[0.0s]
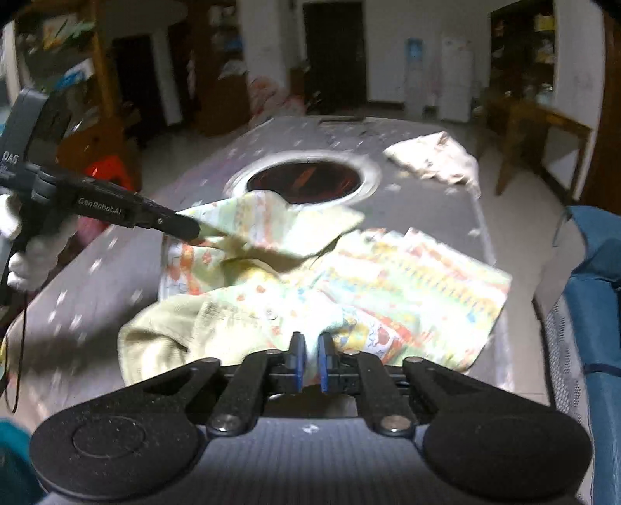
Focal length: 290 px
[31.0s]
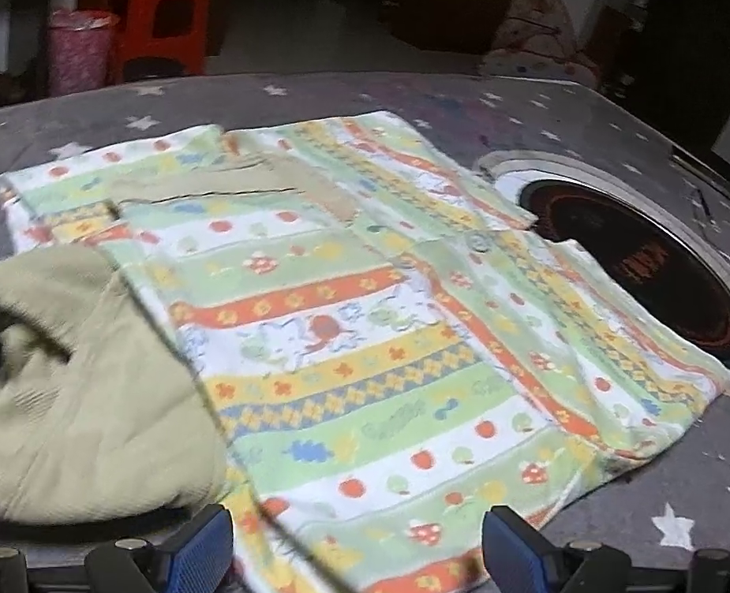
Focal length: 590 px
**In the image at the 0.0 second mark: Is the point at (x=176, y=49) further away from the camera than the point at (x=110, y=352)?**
yep

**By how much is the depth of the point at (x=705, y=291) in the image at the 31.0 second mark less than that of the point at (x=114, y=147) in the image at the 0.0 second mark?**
1.41 m

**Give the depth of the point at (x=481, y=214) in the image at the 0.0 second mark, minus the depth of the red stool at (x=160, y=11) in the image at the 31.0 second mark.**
-1.34 m

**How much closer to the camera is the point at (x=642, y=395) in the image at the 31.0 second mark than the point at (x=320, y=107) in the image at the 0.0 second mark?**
4.03 m

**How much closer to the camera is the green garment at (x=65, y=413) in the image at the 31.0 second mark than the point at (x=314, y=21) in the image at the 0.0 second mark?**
3.32 m

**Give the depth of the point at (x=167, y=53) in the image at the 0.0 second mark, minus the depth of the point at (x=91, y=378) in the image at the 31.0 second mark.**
3.24 m

